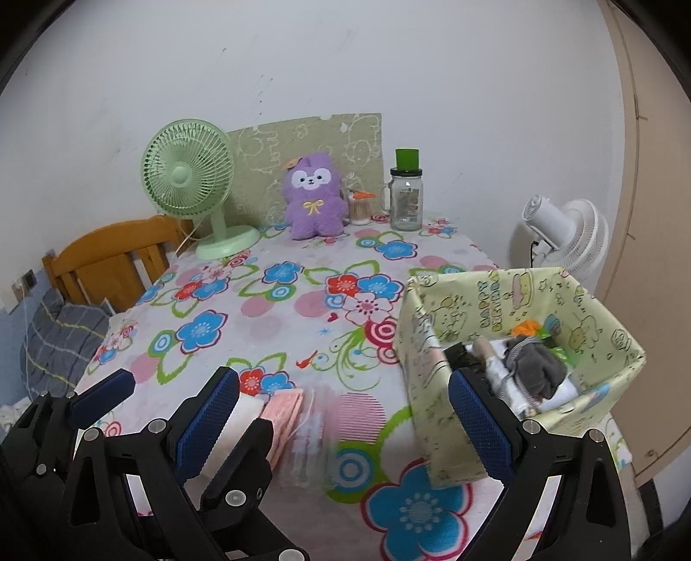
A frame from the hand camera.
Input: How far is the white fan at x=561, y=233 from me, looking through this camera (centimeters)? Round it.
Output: Looking through the camera, the white fan at x=561, y=233 is about 54 centimeters away.
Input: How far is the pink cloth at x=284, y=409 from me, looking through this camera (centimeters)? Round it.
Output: Looking through the camera, the pink cloth at x=284, y=409 is about 21 centimeters away.
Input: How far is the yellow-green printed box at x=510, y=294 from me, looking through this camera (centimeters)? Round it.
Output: Looking through the camera, the yellow-green printed box at x=510, y=294 is about 23 centimeters away.
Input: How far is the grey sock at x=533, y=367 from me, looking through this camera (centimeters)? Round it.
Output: Looking through the camera, the grey sock at x=533, y=367 is about 16 centimeters away.
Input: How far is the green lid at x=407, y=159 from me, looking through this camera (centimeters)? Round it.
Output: Looking through the camera, the green lid at x=407, y=159 is about 50 centimeters away.
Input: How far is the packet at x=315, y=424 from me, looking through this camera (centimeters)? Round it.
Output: Looking through the camera, the packet at x=315, y=424 is about 20 centimeters away.
